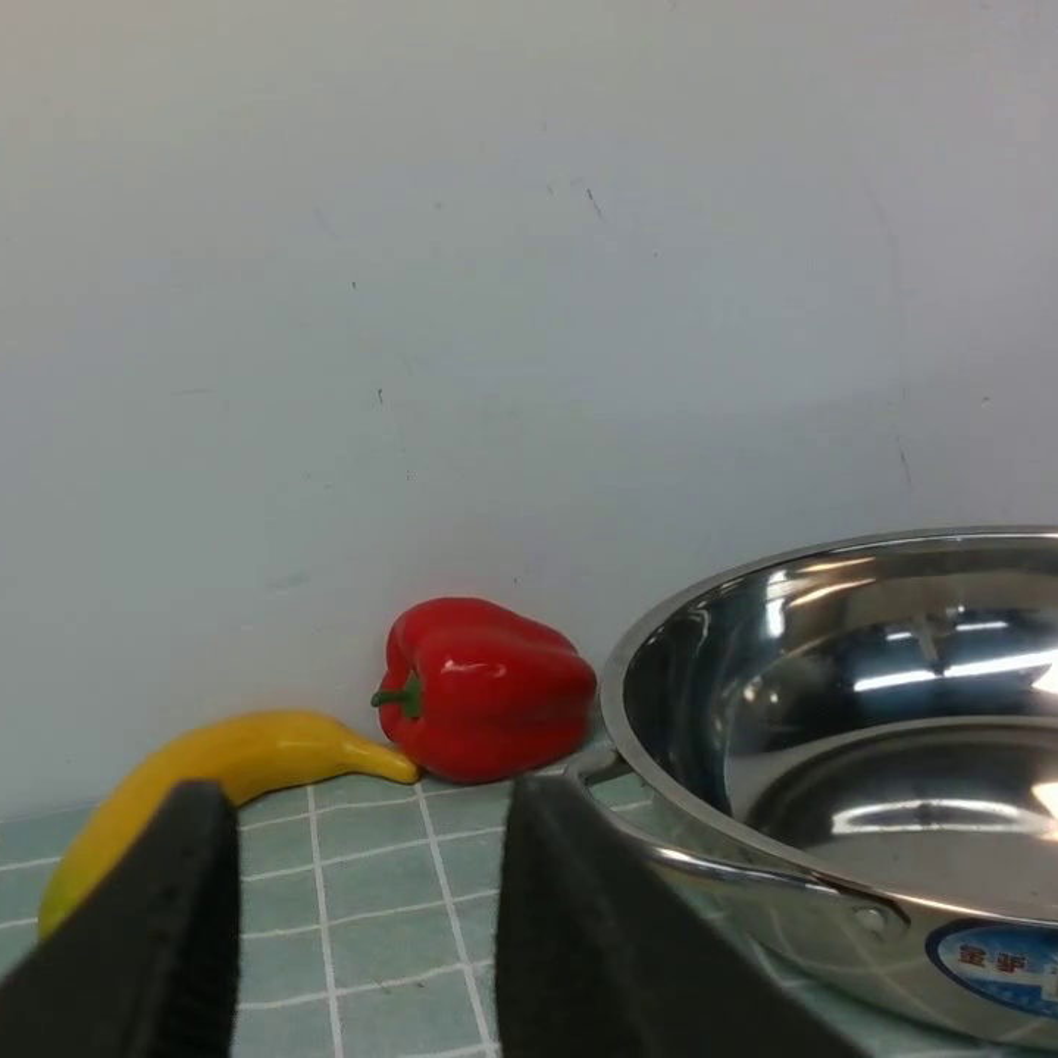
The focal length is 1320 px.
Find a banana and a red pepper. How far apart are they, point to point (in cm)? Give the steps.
Banana: pixel (259, 751), depth ≈ 61.7 cm
Red pepper: pixel (488, 685), depth ≈ 56.8 cm
Difference across the image ≈ 10.7 cm
Depth difference = 61.7 - 56.8 = 4.9 cm
Total distance = √(difference across the image² + depth difference²) = √(10.7² + 4.9²) = 11.8 cm
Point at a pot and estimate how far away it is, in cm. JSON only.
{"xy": [939, 717], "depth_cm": 56.2}
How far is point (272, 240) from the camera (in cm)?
55.3
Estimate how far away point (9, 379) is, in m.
0.568
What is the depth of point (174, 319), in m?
0.563
